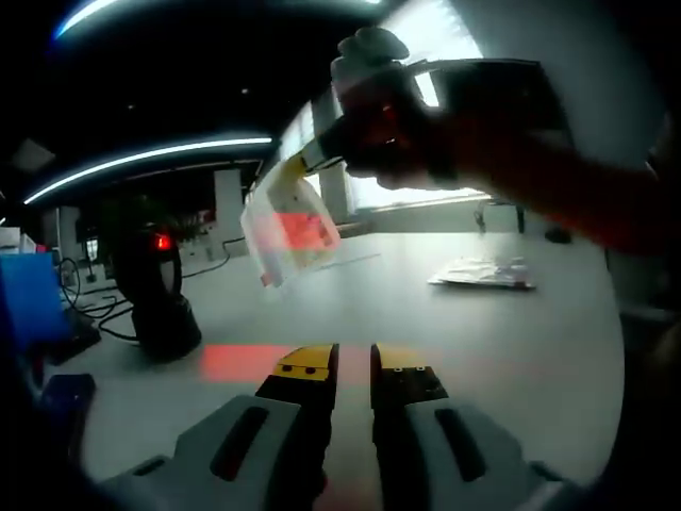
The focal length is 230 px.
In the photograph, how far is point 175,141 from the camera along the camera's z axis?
2.214m

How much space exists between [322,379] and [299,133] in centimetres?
368.8

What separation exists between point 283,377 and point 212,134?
12.322ft

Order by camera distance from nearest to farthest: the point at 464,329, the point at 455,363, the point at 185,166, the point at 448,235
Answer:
the point at 455,363, the point at 464,329, the point at 448,235, the point at 185,166

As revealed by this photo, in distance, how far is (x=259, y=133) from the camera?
3197 millimetres

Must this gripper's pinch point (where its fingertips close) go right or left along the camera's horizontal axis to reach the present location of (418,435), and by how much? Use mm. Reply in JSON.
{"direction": "right", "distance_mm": 24}

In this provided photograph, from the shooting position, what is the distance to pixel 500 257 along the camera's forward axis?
0.398 m

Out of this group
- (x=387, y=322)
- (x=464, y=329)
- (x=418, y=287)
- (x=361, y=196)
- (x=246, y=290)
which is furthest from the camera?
(x=361, y=196)

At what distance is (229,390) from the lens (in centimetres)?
13.9

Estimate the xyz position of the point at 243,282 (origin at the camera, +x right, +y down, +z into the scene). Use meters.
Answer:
(-0.272, 0.068, 0.535)

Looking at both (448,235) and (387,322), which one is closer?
(387,322)

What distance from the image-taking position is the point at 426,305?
0.271 metres

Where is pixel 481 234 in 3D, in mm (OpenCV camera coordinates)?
(483, -78, 715)

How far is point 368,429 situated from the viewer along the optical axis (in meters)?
0.102

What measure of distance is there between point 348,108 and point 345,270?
40.0 centimetres

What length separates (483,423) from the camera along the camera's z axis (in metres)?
0.049

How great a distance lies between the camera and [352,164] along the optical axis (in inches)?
7.86

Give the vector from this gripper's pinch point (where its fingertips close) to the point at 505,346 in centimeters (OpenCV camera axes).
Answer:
(13.4, 2.5, 1.8)

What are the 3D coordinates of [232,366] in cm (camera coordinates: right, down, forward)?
(-10.9, 10.4, 17.4)

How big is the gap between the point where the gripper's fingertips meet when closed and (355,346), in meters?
0.089

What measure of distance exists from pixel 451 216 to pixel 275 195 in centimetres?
136.1

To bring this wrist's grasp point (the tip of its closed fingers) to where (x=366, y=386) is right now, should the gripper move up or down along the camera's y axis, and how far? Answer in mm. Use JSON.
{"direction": "down", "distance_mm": 45}

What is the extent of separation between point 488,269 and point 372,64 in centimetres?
32.7

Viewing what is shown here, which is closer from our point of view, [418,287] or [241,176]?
[418,287]

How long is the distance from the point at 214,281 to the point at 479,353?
65.7 centimetres

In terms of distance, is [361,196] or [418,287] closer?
[418,287]

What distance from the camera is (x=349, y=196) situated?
2.358 metres
